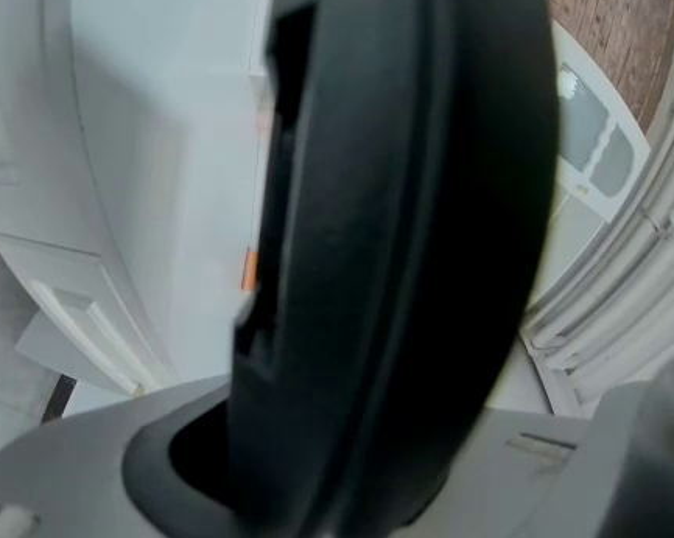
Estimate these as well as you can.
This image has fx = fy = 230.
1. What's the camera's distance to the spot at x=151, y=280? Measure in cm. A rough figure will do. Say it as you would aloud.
Fifteen centimetres
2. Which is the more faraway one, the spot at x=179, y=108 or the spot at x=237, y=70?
The spot at x=237, y=70
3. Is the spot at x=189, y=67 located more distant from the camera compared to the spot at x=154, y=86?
Yes
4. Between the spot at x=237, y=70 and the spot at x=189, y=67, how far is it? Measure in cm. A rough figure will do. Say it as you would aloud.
Fifteen centimetres
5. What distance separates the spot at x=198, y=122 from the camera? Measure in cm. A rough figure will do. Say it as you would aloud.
Seventeen centimetres
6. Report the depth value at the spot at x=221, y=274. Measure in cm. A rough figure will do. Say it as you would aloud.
Forty-four centimetres
